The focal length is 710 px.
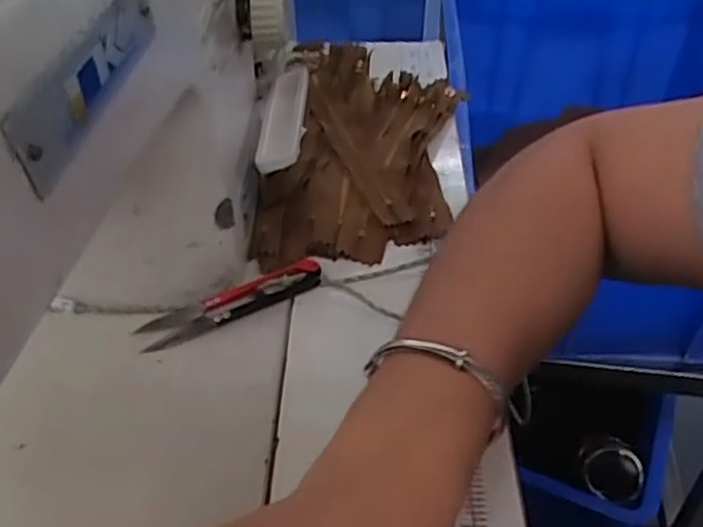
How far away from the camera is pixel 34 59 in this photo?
0.188 metres

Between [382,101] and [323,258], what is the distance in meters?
0.186

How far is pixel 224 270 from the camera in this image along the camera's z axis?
1.320ft

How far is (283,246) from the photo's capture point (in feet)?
1.384

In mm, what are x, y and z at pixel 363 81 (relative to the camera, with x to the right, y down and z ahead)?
(9, -139, 539)

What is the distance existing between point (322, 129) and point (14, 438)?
286mm

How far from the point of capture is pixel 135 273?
0.383m

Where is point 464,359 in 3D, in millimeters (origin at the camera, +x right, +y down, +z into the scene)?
(45, 38, 281)

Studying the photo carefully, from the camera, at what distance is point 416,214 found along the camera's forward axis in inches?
17.82

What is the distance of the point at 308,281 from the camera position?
0.406 metres

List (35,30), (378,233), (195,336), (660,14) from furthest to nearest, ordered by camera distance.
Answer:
(660,14) → (378,233) → (195,336) → (35,30)

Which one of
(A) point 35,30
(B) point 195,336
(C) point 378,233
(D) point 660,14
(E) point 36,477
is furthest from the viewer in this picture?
(D) point 660,14

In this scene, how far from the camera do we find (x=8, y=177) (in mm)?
174

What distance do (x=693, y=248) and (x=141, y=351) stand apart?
0.929 ft

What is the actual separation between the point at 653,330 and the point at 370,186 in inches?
14.73

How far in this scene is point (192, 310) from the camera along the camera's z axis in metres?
0.402

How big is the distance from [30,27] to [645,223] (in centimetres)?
27.5

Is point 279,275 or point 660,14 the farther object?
point 660,14

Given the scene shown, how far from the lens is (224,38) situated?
1.214 feet

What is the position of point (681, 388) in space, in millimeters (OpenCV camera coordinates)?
(329, 124, 706)

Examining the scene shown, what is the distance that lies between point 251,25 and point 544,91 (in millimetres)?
708

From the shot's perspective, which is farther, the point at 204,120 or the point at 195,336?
the point at 195,336

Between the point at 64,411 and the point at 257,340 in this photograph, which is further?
the point at 257,340
